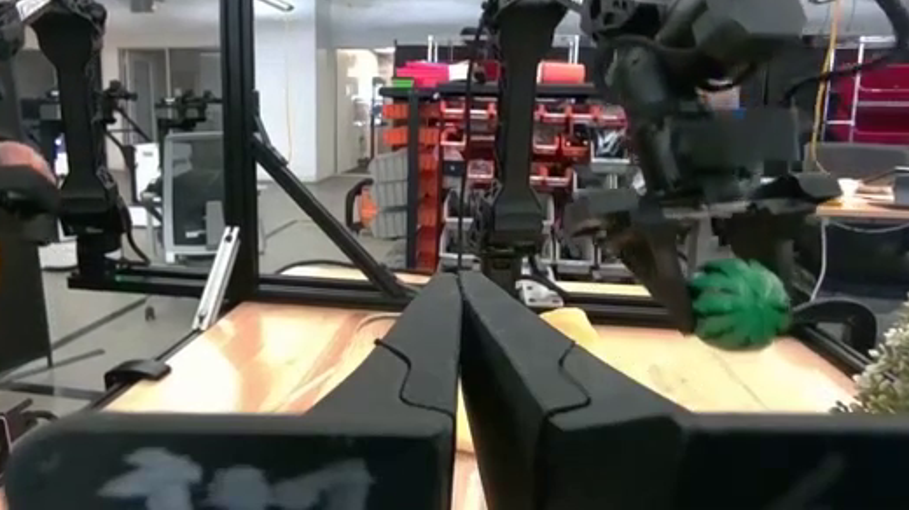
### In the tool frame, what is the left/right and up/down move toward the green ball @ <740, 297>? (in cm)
20.4 centimetres to the right; 12.7 centimetres down

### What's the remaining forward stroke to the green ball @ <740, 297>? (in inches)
roughly 8.4 inches

